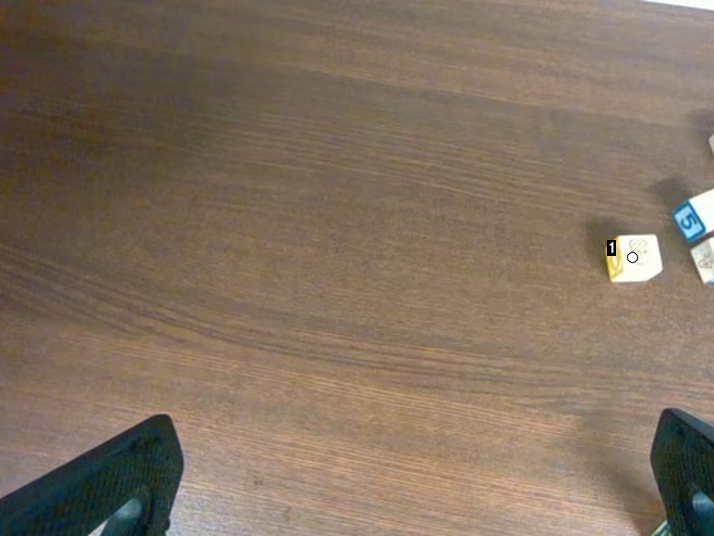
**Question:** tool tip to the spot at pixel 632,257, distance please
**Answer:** Something like 33.0cm.

